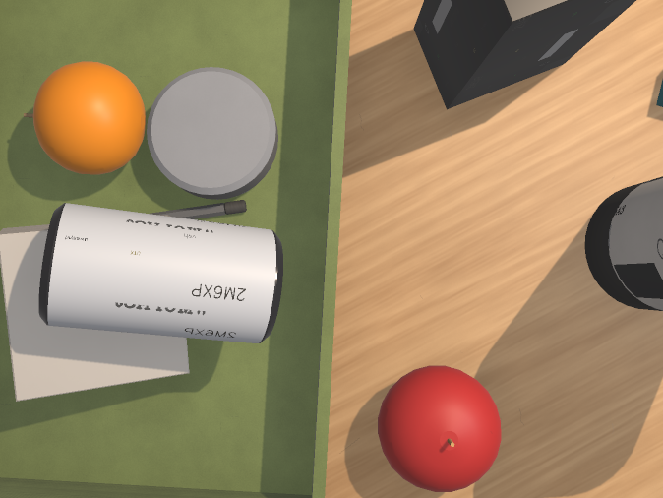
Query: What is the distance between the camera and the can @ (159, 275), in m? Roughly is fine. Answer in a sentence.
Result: The camera is separated from the can @ (159, 275) by 0.35 m.
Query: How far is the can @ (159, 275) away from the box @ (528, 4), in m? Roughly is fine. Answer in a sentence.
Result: The direct distance between the can @ (159, 275) and the box @ (528, 4) works out to 0.22 m.
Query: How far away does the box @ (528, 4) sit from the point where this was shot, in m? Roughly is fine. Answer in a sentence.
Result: In camera coordinates, the box @ (528, 4) has a depth of 0.32 m.
